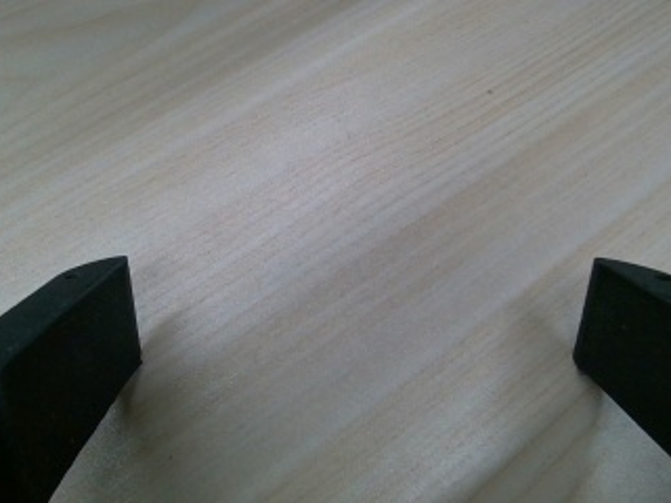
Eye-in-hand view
Q1. From where this photo was taken, how far away is the surface at (x=235, y=258), in cm?
A1. Maybe 15.2 cm.

Q2. Given 8 cm, is the surface at (x=160, y=154) nearer the camera than that?
A2. nope

Q3. How far does the camera sit from the surface at (x=372, y=216), in cm?
A3. Close to 16.3 cm.

Q4. How far off is the surface at (x=235, y=380) from whoever took this picture, in cm?
A4. 13.4 cm, roughly.

Q5. which is deeper the surface at (x=508, y=420) or the surface at (x=420, y=130)
A5. The surface at (x=420, y=130) sits farther back.

Q6. What's the 3D distance the surface at (x=160, y=154) to the surface at (x=235, y=380), in cm?
A6. 9.3 cm or so.

